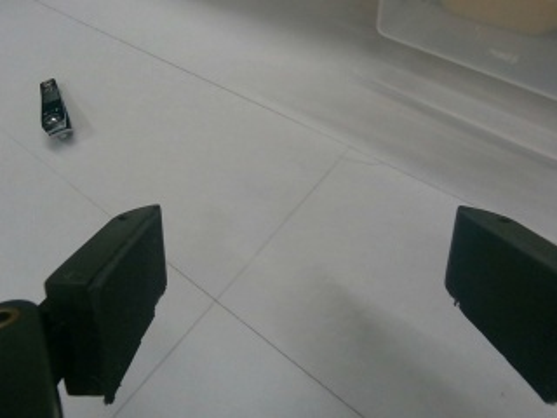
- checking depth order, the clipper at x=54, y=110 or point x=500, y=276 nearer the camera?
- point x=500, y=276
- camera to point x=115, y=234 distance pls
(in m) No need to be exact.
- 0.08 m
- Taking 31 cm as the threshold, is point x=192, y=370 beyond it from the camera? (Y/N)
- N
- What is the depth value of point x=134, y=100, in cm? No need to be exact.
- 21 cm
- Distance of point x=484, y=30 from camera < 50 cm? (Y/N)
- Y
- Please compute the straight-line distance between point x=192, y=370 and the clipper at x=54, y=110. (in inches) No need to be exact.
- 6 in
